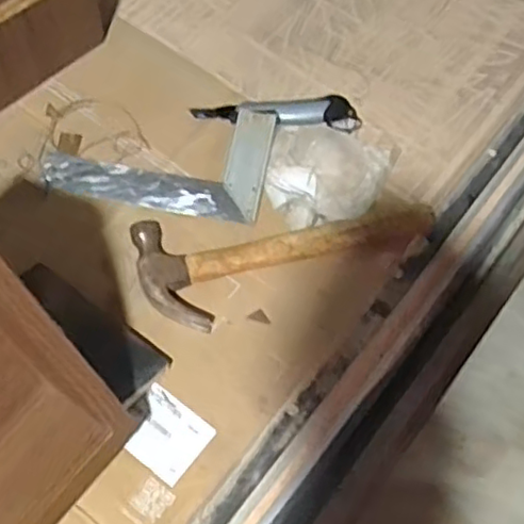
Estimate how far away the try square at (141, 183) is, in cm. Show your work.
Edge pixels: (43, 157), (263, 186)
Actual size across the line of sight ≈ 25.0 cm
Size in pixels = √((263 − 43)² + (186 − 157)²) = 222 px
Focal length ≈ 700 px
Distance = focal length × actual size ÷ size in pixels = 700 × 25.0 ÷ 222 = 78.8 cm
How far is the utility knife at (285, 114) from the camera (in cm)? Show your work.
Edge pixels: (189, 109), (361, 123)
Actual size across the line of sight ≈ 20.4 cm
Size in pixels = √((361 − 189)² + (123 − 109)²) = 173 px
Distance = focal length × actual size ÷ size in pixels = 700 × 20.4 ÷ 173 = 82.5 cm
